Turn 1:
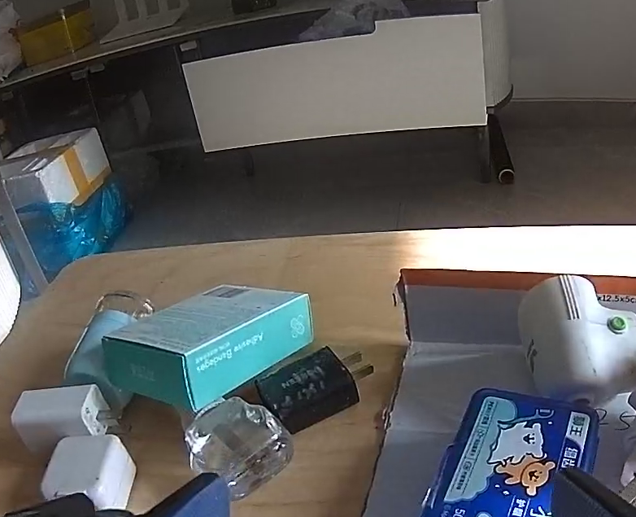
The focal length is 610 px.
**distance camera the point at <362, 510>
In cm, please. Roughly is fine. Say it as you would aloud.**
Twenty-five centimetres.

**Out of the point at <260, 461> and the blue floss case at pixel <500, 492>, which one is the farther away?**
The point at <260, 461>.

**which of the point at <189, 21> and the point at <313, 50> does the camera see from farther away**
The point at <189, 21>.

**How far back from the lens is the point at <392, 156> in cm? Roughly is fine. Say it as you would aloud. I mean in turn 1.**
One hundred fifty-two centimetres.

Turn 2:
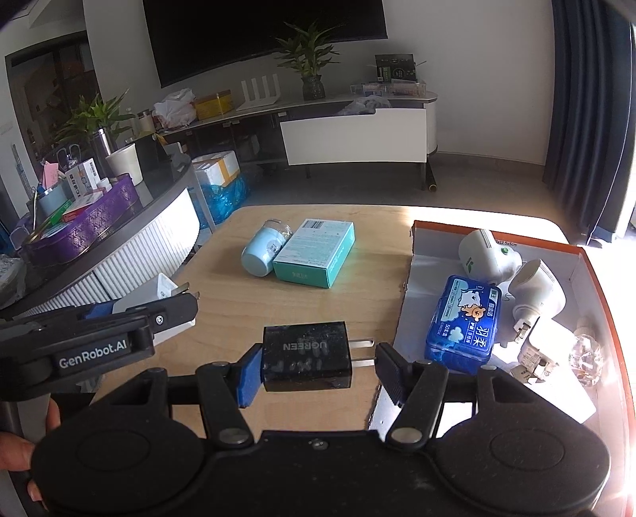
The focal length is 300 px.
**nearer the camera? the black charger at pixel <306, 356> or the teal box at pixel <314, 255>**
The black charger.

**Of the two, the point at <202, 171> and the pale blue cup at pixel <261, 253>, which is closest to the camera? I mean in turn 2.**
The pale blue cup at pixel <261, 253>.

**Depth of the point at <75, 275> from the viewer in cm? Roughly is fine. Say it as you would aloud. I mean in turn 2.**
Forty centimetres.

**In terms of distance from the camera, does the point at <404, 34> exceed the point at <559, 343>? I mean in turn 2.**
Yes.

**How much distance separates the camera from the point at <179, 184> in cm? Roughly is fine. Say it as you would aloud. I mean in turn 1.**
One hundred sixty-one centimetres.

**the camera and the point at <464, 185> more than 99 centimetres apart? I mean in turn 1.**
Yes.

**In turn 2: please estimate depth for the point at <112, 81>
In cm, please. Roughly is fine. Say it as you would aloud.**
One hundred thirty-six centimetres.

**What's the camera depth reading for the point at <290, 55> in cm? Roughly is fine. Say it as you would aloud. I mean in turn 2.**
One hundred five centimetres.

